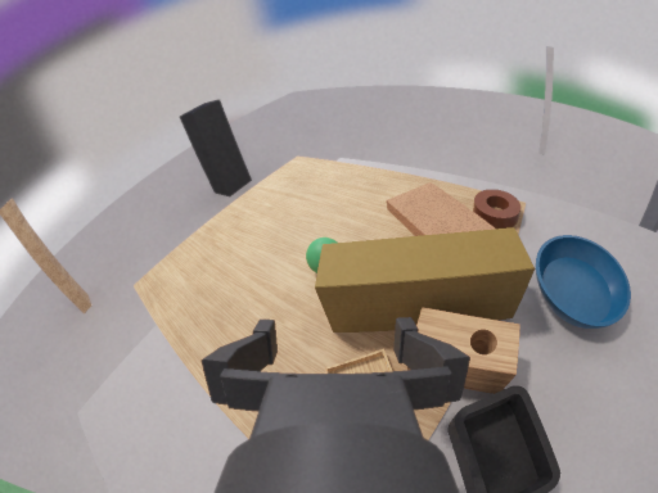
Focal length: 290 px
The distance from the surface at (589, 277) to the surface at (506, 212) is 5.3 inches.
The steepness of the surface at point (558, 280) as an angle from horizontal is 0 degrees.
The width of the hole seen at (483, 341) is 0.8 inches.
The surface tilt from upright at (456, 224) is 90 degrees.
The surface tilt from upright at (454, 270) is 88 degrees.
